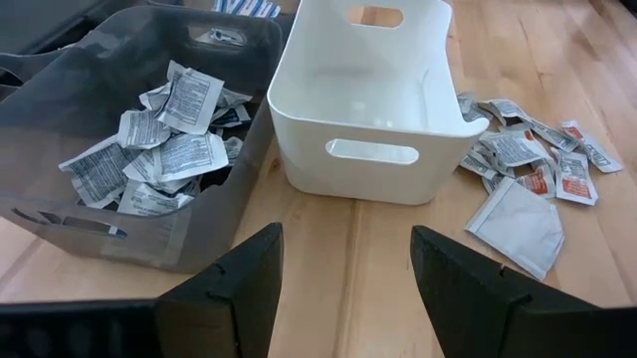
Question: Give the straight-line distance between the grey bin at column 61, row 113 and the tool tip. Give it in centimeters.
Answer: 24.0

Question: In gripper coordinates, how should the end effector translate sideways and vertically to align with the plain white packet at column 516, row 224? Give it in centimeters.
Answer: right by 14.5; down by 6.3

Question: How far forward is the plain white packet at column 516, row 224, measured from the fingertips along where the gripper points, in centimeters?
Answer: 13.3

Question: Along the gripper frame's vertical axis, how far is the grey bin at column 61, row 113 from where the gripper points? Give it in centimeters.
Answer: up by 2.4

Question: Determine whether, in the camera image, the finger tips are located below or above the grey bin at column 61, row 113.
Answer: below

